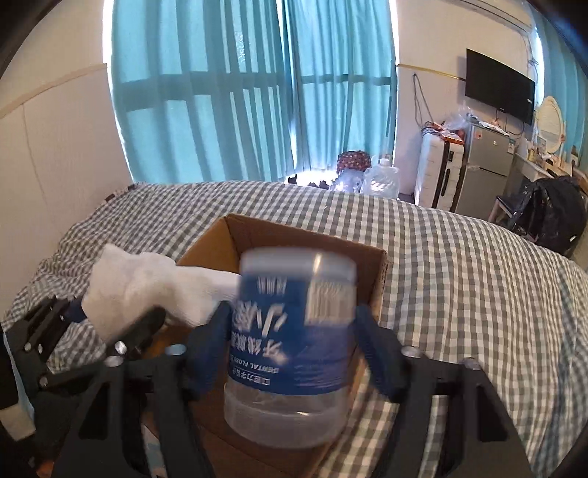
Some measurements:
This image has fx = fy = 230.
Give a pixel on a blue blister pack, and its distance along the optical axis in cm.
I can't answer that: there isn't a blue blister pack in the photo.

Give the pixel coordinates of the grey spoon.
I don't see a grey spoon.

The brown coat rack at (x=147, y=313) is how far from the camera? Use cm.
This photo doesn't show any brown coat rack.

